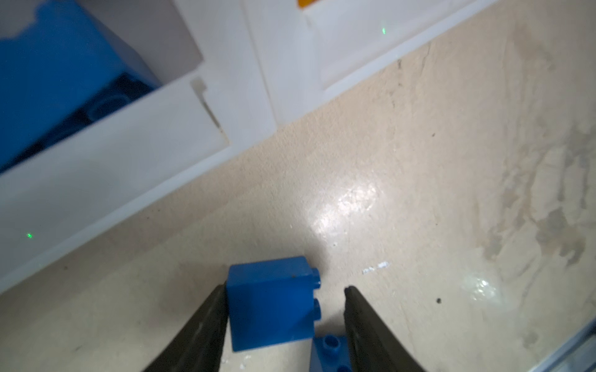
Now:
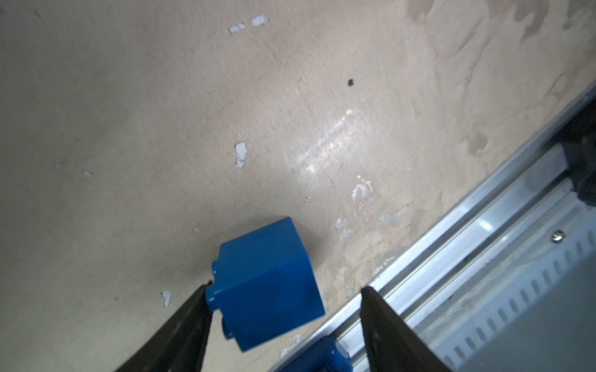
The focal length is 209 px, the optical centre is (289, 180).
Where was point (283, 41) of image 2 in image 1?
[396, 277]
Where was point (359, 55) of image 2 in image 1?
[447, 283]
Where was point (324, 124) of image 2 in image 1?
[415, 330]
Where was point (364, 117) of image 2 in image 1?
[445, 324]
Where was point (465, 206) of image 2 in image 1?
out of view
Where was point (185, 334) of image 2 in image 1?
on the gripper
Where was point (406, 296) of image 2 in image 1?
out of view
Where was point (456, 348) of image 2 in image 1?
out of view
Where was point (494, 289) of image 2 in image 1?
out of view
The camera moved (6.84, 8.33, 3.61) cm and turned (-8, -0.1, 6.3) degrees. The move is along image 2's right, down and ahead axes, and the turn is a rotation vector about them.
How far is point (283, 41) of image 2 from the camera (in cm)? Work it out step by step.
Match in image 1: (396, 277)
Lens distortion: small, but non-square pixels can throw off triangulation
Estimated depth: about 8.9 cm
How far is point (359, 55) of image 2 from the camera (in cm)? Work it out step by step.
Match in image 1: (447, 283)
Lens distortion: small, but non-square pixels can throw off triangulation
Estimated depth: about 9.7 cm
